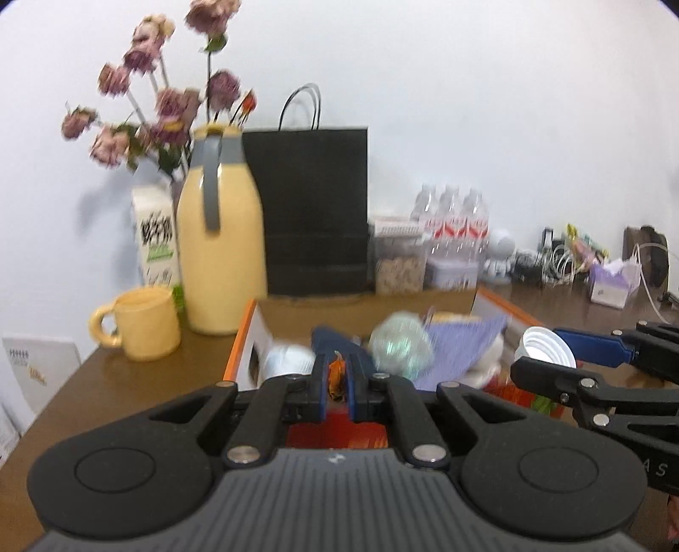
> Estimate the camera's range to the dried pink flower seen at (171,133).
419 millimeters
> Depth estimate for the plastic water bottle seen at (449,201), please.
701 millimeters
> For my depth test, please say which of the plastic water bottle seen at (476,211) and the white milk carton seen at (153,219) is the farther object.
the plastic water bottle
